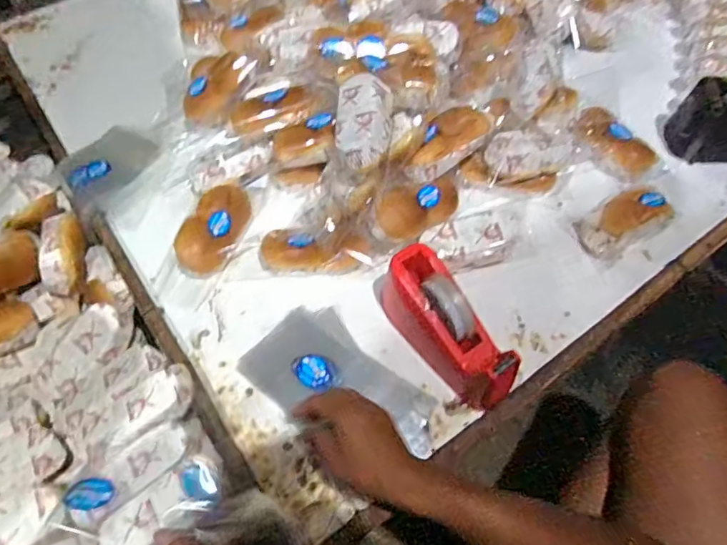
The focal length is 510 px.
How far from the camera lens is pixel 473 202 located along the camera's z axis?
0.757 m

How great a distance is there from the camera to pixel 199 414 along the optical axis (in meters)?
0.631

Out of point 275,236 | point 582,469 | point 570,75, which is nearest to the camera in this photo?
point 582,469

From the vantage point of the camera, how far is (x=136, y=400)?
24.25 inches

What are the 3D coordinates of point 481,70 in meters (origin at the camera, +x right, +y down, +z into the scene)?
(0.199, -0.342, 0.867)

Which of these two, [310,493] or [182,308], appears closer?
[310,493]

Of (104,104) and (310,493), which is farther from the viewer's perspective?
(104,104)

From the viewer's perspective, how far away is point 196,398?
64.1 cm

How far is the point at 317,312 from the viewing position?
2.263ft

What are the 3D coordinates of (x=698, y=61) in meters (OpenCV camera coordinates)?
(0.540, -0.340, 0.822)

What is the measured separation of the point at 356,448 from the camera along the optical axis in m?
0.509

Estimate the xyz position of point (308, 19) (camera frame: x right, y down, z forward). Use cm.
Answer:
(-9.9, -46.0, 93.5)

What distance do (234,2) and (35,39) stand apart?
1.336 ft

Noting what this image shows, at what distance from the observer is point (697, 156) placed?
813 mm

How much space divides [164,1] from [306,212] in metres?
0.663

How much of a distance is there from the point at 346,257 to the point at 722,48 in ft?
2.409

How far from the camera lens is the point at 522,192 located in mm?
757

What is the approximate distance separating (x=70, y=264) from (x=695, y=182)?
0.927m

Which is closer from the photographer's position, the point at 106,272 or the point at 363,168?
the point at 363,168

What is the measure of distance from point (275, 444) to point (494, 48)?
0.706 metres

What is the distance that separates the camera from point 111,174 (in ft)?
2.737

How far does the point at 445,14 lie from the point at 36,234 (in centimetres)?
73.2

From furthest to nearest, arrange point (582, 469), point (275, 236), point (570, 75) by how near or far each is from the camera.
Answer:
point (570, 75) > point (275, 236) > point (582, 469)
